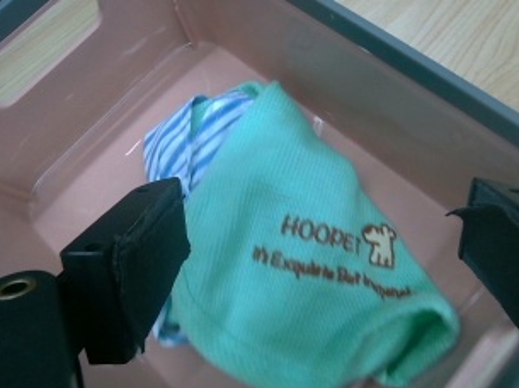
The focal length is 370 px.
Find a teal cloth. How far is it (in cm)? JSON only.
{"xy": [308, 307], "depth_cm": 19.1}
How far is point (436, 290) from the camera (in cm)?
20.5
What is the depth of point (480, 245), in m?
0.10
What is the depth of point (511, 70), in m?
0.24
